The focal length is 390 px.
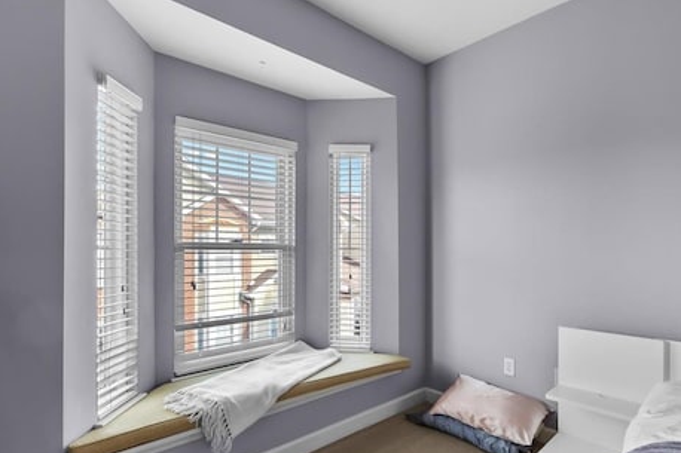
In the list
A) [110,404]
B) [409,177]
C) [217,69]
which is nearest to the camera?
[110,404]

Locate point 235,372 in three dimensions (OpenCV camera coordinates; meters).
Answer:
(-0.67, 0.92, 2.38)

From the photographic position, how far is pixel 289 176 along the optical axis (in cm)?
309

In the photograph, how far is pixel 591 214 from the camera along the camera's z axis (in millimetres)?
2429

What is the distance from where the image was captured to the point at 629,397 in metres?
2.14

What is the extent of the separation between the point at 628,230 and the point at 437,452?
5.76 ft

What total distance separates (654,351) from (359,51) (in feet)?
8.46

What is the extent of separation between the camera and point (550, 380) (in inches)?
99.9

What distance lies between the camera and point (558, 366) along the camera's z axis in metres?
2.45

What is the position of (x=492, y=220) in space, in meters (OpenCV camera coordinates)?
(1.12, -0.04, 2.90)

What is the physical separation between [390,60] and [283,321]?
7.25ft

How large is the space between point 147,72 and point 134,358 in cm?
168

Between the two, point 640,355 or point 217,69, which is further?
point 217,69

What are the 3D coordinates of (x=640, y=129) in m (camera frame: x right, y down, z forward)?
(1.69, -0.54, 2.27)

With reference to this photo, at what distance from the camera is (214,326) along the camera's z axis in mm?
2573

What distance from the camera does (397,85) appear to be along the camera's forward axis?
3.12 m

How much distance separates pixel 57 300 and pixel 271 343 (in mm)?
1610

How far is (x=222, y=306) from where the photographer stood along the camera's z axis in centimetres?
265

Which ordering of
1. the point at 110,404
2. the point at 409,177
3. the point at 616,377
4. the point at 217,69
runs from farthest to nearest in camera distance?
the point at 409,177, the point at 217,69, the point at 616,377, the point at 110,404

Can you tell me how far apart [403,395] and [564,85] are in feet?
8.17

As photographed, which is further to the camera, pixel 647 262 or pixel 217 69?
pixel 217 69

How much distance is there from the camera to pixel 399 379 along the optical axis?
2997 mm

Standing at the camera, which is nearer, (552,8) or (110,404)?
(110,404)
